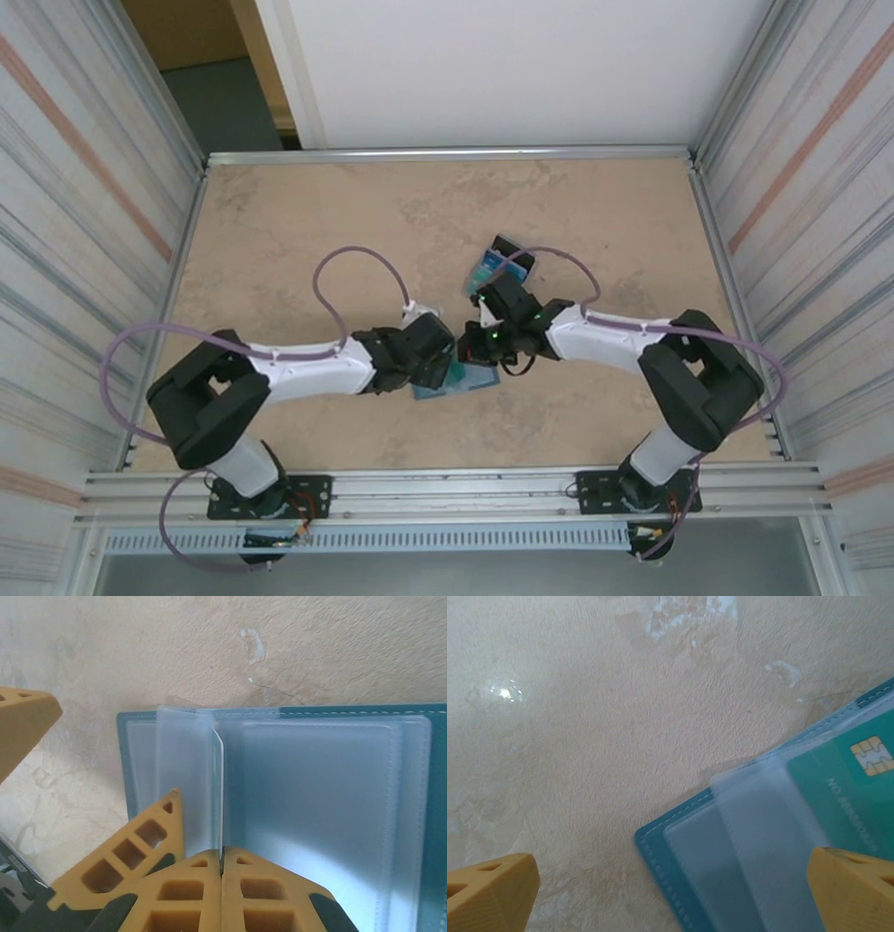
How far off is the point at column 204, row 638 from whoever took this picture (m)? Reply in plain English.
I'd estimate 0.122 m.

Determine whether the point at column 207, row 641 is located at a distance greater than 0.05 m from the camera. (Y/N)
Y.

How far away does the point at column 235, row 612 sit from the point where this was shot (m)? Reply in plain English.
0.111 m.

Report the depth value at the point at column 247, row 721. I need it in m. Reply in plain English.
Close to 0.116 m.

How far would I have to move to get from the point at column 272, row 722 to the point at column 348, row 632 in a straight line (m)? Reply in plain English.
They're about 0.040 m apart.

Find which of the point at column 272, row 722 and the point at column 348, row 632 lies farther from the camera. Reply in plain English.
I'd go with the point at column 272, row 722.

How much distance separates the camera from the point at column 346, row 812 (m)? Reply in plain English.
It's about 0.098 m away.

